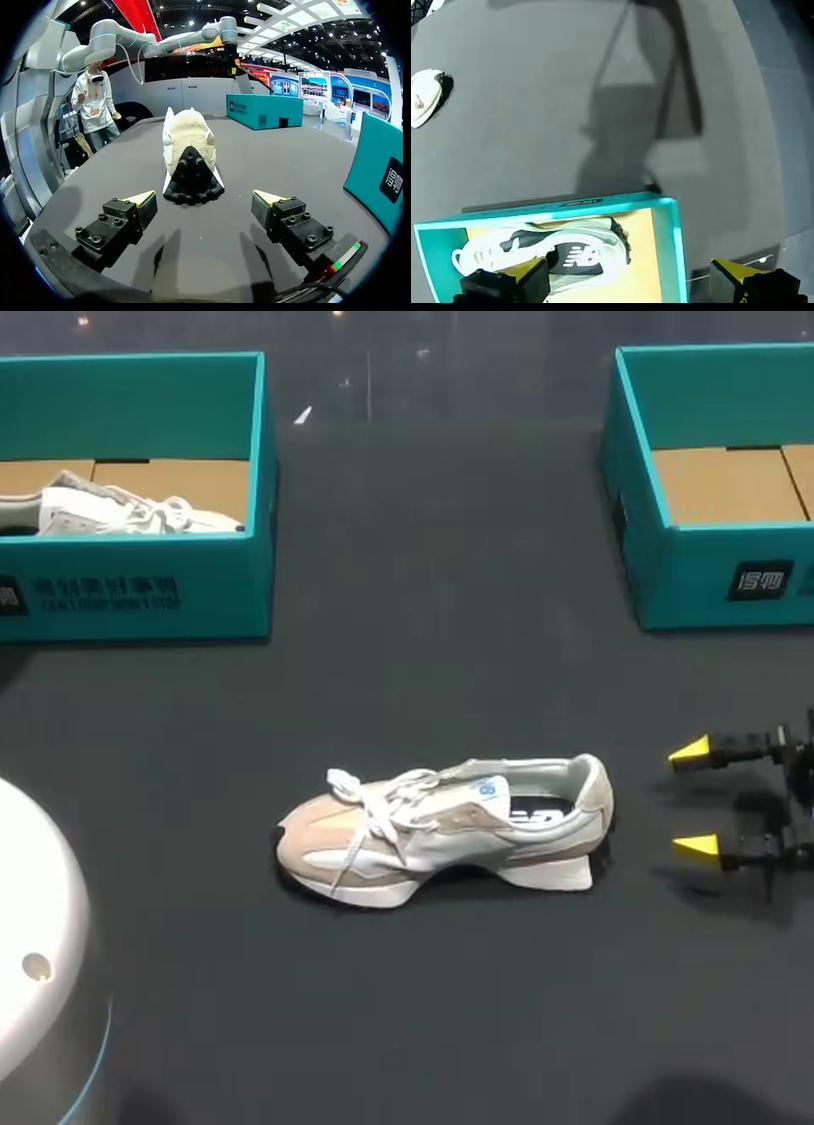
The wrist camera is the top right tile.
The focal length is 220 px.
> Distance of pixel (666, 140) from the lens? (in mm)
Approximately 375 mm.
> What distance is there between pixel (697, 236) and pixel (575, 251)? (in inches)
Approximately 8.3 in.
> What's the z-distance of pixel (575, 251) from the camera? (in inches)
Approximately 11.9 in.
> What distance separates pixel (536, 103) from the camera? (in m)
Approximately 0.385 m.
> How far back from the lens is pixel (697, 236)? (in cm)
Approximately 35.2 cm.
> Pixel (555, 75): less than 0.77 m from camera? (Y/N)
Y.
